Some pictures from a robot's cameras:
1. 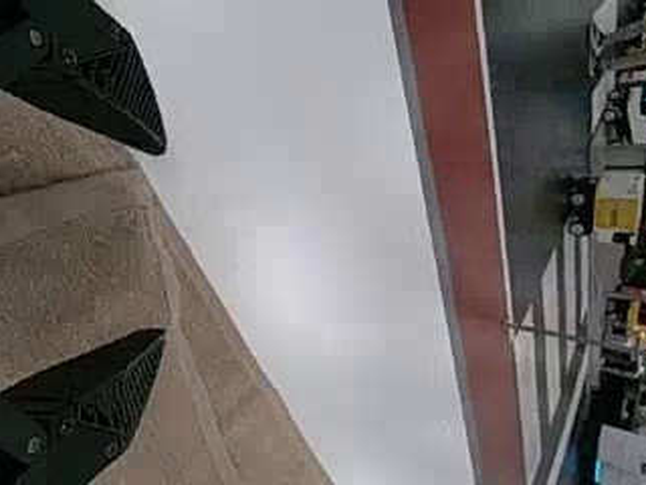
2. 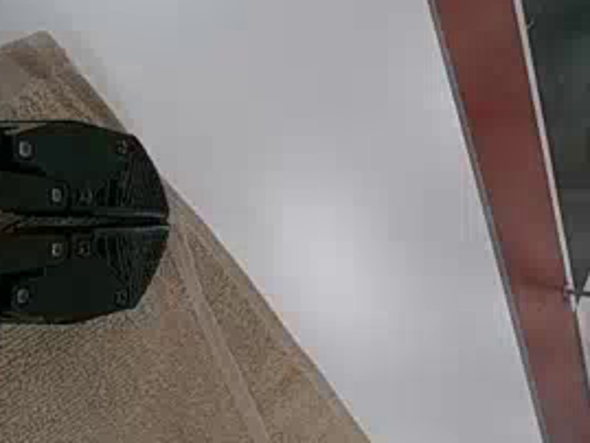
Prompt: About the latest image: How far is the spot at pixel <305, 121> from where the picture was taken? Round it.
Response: 28 centimeters.

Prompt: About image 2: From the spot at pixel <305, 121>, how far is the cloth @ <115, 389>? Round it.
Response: 17 centimeters.

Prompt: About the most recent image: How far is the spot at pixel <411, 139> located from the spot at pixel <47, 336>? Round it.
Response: 27 centimeters.

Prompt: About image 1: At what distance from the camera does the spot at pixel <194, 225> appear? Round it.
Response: 24 centimeters.

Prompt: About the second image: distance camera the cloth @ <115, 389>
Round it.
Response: 21 centimeters.

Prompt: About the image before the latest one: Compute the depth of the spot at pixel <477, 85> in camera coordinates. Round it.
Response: 261 centimeters.

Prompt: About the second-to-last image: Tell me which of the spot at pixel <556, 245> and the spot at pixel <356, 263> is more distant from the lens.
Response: The spot at pixel <556, 245>.

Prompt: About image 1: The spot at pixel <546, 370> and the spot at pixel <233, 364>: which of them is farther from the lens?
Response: The spot at pixel <546, 370>.

